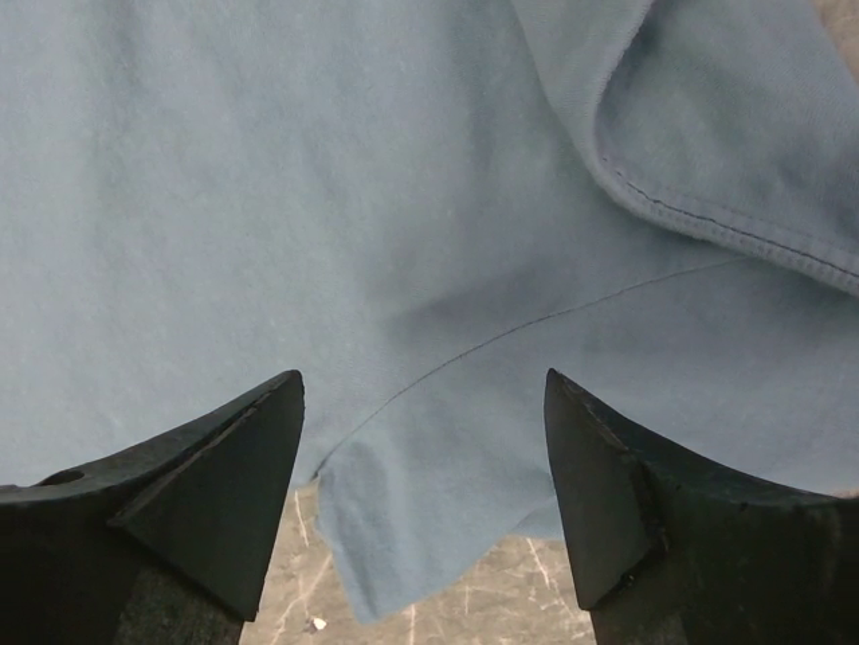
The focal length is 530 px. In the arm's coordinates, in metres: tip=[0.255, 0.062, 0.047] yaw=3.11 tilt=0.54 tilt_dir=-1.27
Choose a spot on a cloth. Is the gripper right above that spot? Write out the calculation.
Cloth: at (410, 202)
Where the gripper would land: (447, 333)
Gap right in the picture ≈ -0.012 m
Gap up in the picture ≈ 0.045 m
Picture right, in the arm's axes = (cos(yaw), sin(yaw)) = (cos(3.11), sin(3.11)) = (-1.000, 0.032)
Picture up, in the arm's axes = (-sin(yaw), cos(yaw)) = (-0.032, -1.000)
Move = gap right × picture right + gap up × picture up = -0.012 × (-1.000, 0.032) + 0.045 × (-0.032, -1.000) = (0.011, -0.045) m
New position = tip + move = (0.255, 0.062) + (0.011, -0.045) = (0.266, 0.017) m
Distance to move = √(0.011² + (-0.045)²) = 0.046 m
Lined up (within 0.02 m)? 0.046 ≥ 0.02, so no
